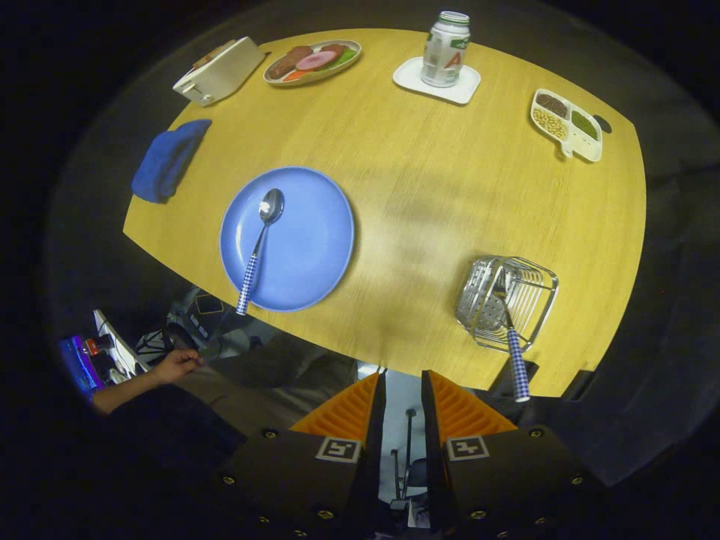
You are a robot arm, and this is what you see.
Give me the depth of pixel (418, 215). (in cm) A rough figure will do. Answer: 31 cm
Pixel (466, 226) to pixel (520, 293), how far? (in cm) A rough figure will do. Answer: 13 cm
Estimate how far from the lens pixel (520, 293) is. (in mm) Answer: 286 mm
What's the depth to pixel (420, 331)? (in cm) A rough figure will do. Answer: 32 cm
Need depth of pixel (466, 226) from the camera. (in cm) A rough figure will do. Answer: 30 cm
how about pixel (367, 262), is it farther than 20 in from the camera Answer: Nope
